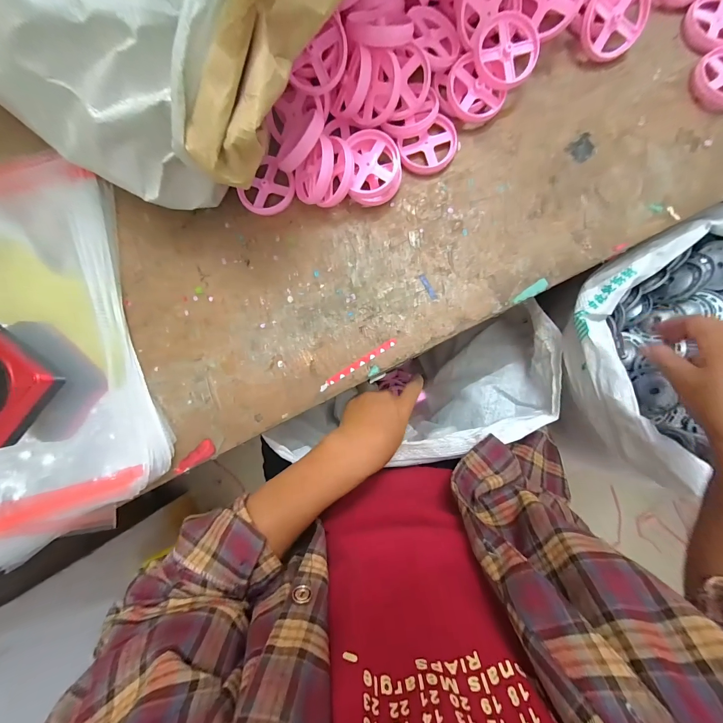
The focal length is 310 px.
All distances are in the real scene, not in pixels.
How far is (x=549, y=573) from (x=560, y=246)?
307 mm

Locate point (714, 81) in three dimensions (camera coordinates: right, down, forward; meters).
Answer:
(0.379, -0.300, 0.335)

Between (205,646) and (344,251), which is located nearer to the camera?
(205,646)

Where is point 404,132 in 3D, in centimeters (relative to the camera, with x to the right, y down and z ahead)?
(4.7, -25.0, 34.1)

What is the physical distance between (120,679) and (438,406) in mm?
459

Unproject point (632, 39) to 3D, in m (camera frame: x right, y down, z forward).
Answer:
(0.291, -0.347, 0.336)

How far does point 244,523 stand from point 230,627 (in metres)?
0.068

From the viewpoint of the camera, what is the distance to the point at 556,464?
1.459ft

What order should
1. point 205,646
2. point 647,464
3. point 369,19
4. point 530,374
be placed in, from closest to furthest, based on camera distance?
point 205,646
point 369,19
point 647,464
point 530,374

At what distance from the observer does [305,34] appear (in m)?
0.227

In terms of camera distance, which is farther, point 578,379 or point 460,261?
point 578,379

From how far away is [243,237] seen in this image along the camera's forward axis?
0.354m

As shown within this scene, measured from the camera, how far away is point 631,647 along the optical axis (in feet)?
0.554

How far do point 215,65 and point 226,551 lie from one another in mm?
355

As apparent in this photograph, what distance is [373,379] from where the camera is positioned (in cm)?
33.5

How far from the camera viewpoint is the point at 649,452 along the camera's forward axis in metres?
0.341

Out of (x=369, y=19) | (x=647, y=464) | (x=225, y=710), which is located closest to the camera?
(x=225, y=710)

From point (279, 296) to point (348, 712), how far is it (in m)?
0.327

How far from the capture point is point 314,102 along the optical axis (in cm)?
32.4

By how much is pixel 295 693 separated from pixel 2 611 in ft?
2.400

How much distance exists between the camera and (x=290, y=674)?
0.180 metres

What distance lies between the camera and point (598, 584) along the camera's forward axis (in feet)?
0.648

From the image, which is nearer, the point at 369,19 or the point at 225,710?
the point at 225,710
